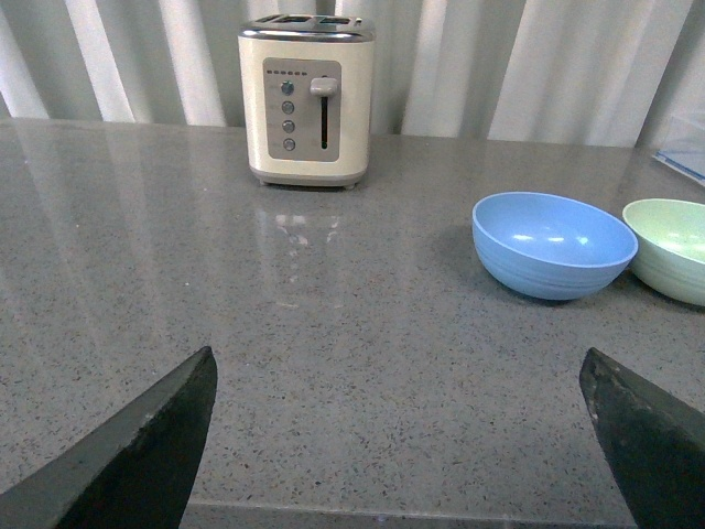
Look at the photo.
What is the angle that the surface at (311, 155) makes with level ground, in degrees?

88

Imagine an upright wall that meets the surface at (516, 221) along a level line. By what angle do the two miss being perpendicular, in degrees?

62

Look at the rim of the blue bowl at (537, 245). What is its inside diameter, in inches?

5.0

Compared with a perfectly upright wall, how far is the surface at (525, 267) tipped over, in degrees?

13

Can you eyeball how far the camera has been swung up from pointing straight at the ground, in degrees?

58

